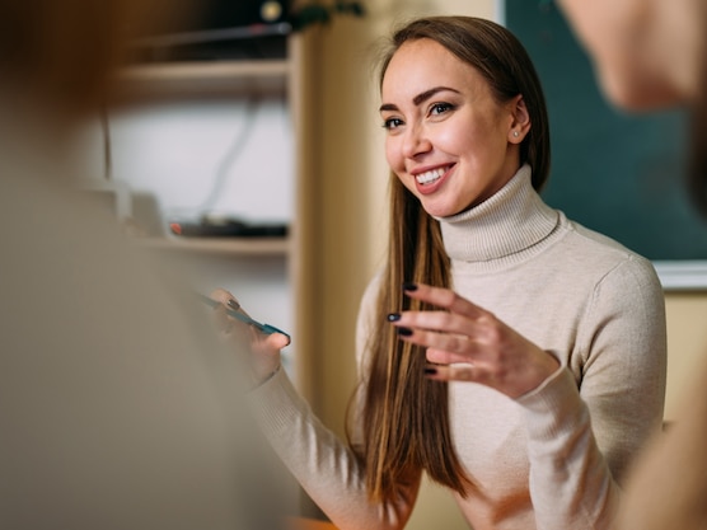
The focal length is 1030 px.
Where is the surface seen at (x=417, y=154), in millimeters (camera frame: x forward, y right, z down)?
(743, 46, -80)

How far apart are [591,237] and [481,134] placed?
0.12 meters

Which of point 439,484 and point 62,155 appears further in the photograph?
point 439,484

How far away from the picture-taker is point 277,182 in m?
1.97

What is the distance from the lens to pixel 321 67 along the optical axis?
1.85 meters

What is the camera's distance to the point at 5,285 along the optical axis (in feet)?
1.12

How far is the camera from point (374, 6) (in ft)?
5.95

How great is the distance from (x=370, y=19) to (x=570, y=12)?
1.51 meters

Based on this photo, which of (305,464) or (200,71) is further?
(200,71)

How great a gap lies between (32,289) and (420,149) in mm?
435

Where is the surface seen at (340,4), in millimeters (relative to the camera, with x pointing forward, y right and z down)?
(1774, -23, -450)

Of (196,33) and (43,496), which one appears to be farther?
(196,33)

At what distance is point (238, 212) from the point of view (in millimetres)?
1980

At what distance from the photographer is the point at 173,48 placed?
70.0 inches

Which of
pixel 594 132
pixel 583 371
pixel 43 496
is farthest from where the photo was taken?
pixel 594 132

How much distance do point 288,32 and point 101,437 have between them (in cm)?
146

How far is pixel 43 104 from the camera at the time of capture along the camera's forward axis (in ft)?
1.11

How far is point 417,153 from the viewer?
2.43 feet

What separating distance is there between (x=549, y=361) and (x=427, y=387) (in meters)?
0.27

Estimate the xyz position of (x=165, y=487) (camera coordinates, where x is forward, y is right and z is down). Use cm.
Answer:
(35, -6, 8)

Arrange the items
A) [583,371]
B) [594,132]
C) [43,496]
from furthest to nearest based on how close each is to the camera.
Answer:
[594,132] → [583,371] → [43,496]

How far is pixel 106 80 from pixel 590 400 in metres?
0.46

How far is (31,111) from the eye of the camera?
1.12 ft
